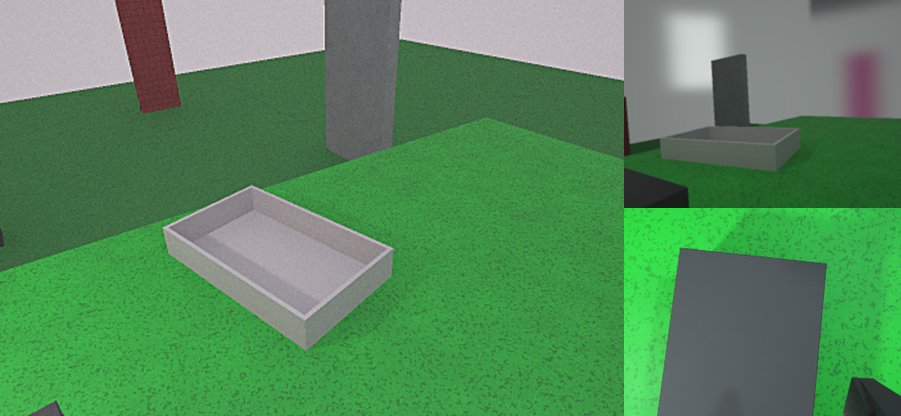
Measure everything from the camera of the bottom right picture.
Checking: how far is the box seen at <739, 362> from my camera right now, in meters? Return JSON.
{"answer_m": 0.213}
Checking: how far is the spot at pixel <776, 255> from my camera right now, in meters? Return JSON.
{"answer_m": 0.298}
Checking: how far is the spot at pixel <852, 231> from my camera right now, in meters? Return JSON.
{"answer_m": 0.303}
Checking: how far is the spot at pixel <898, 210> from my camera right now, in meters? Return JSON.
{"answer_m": 0.306}
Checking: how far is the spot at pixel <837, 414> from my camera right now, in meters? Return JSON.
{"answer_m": 0.295}
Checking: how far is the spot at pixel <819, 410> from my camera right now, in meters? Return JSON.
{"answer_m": 0.294}
